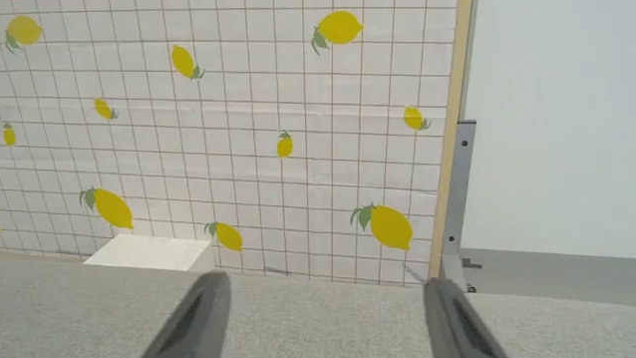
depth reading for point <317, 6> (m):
0.861
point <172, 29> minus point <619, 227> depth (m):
-0.173
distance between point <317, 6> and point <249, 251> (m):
0.495
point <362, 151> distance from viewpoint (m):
0.927
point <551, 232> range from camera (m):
1.116
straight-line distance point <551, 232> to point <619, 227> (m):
0.139
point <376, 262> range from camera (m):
0.997
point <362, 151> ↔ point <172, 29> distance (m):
0.405
